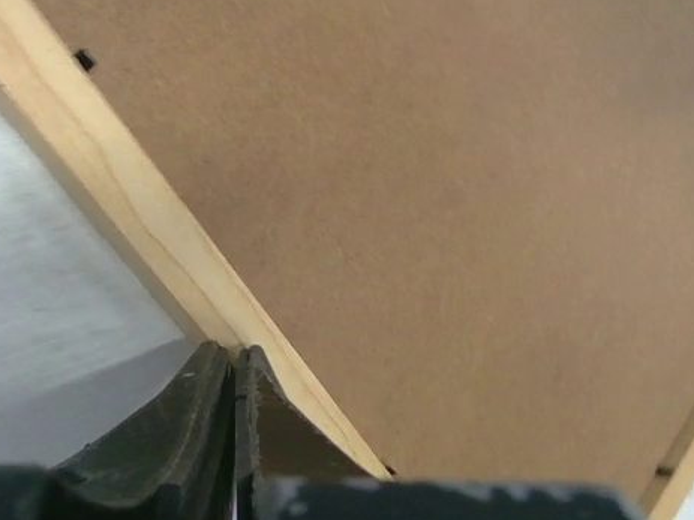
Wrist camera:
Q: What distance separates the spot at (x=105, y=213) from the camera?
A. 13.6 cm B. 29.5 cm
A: A
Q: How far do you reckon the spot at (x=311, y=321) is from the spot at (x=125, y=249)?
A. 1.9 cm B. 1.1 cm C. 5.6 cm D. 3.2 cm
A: C
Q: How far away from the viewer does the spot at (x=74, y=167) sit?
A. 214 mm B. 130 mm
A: B
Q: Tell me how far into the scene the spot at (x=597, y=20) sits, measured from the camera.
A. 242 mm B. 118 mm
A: A
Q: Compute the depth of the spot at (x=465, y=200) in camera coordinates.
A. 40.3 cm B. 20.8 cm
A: B
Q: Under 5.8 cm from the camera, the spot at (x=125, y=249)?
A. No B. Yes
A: A
